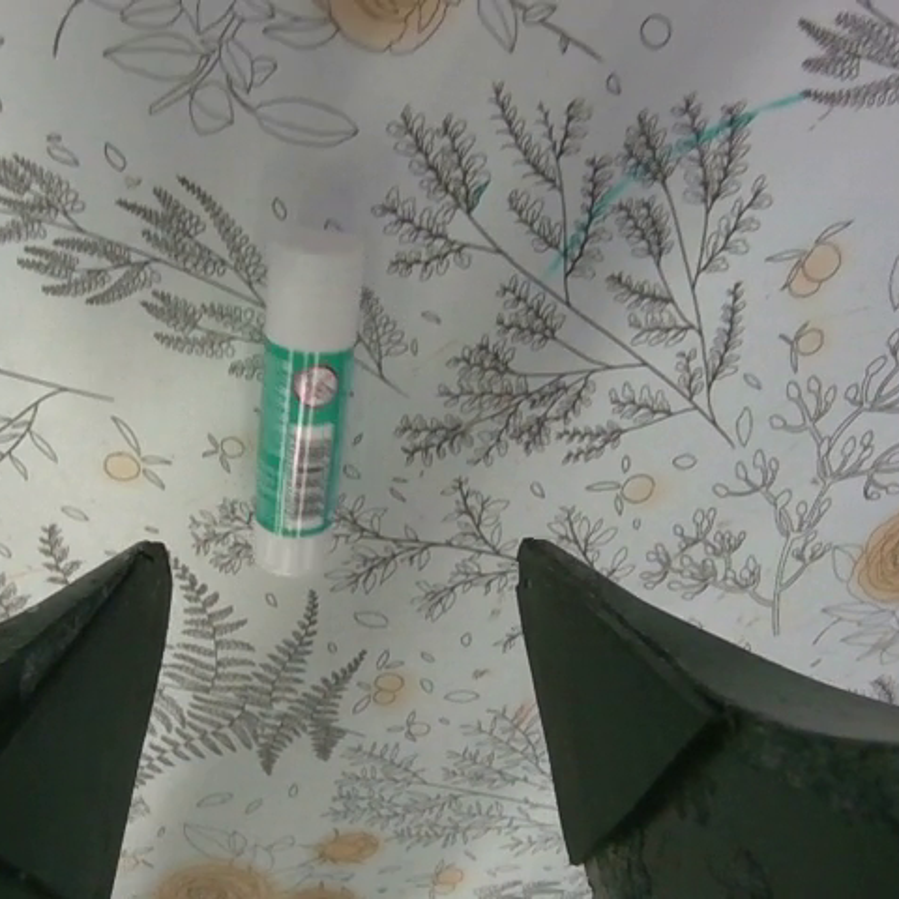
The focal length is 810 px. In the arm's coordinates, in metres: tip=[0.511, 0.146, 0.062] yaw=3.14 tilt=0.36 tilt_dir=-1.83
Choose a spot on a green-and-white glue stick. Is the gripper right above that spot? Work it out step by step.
Green-and-white glue stick: pixel (306, 429)
Spot straight below the gripper: (325, 439)
Offset right in the image ≈ -0.005 m
Offset up in the image ≈ 0.003 m
Image right, in the arm's axes = (cos(yaw), sin(yaw)) = (cos(3.14), sin(3.14)) = (-1.000, 0.002)
Image up, in the arm's axes = (-sin(yaw), cos(yaw)) = (-0.002, -1.000)
Move = offset right × image right + offset up × image up = -0.005 × (-1.000, 0.002) + 0.003 × (-0.002, -1.000) = (0.005, -0.003) m
New position = tip + move = (0.511, 0.146) + (0.005, -0.003) = (0.516, 0.143) m
Distance to move = √(0.005² + (-0.003)²) = 0.006 m
Lined up (within 0.02 m)? 0.006 < 0.02, so yes
